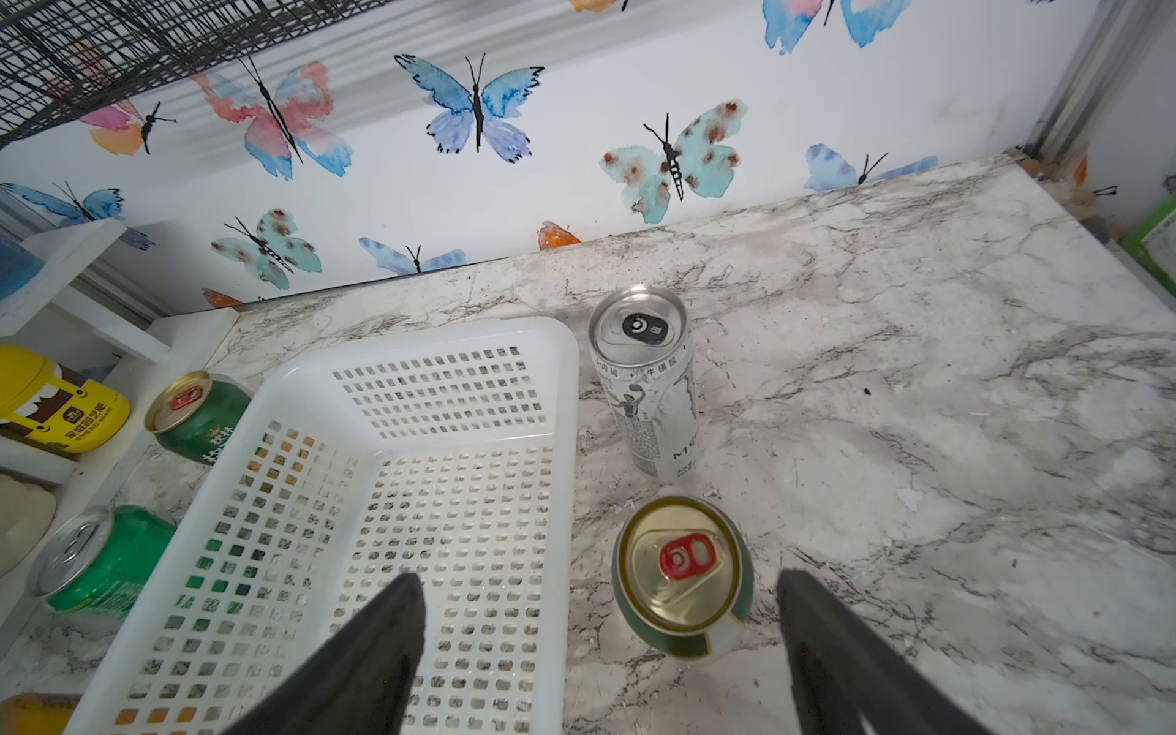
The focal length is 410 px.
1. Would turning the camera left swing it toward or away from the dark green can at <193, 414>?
toward
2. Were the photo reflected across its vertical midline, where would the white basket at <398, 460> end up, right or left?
right
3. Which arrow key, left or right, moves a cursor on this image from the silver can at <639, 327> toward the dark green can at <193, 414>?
left
